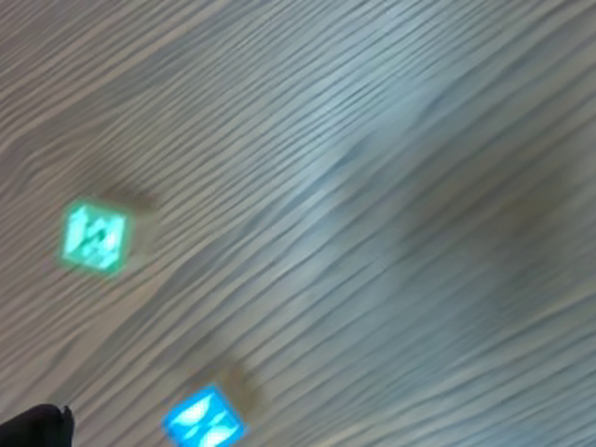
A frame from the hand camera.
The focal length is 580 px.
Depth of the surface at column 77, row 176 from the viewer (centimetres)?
About 31.8 centimetres from the camera.
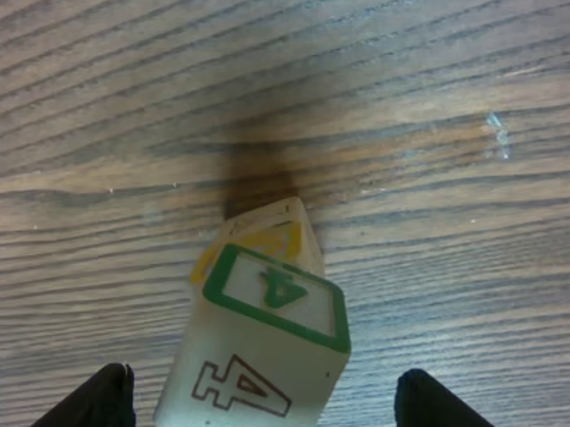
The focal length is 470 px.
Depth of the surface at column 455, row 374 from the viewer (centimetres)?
About 18.3 centimetres from the camera.
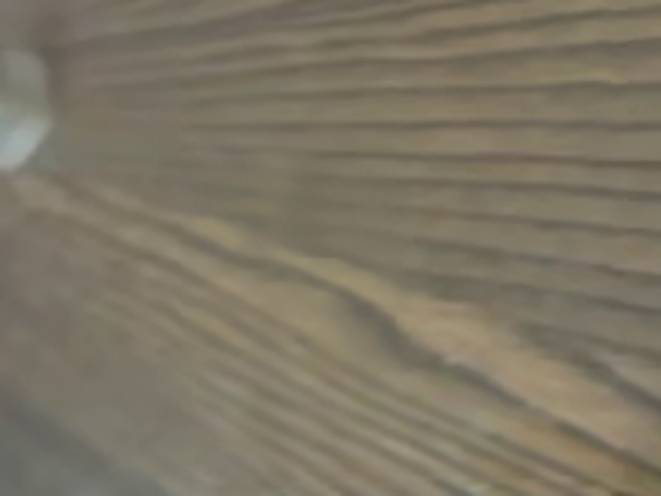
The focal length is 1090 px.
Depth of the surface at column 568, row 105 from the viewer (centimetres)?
About 21.8 centimetres from the camera.
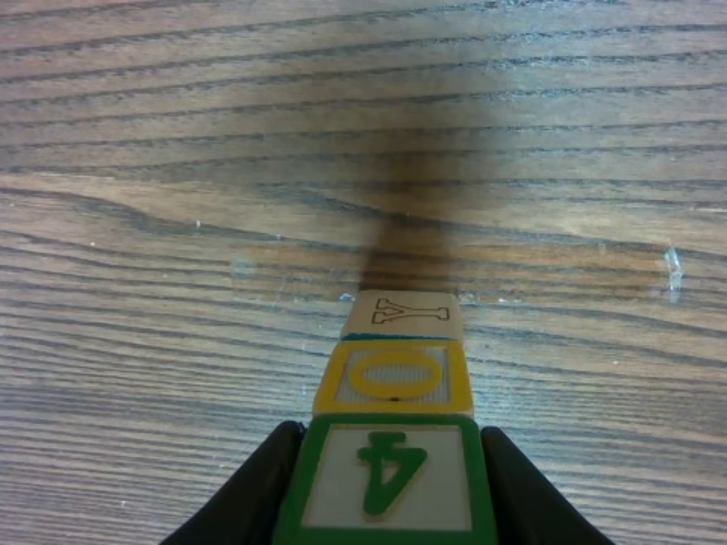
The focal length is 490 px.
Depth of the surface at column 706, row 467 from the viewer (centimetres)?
About 14.9 centimetres from the camera.
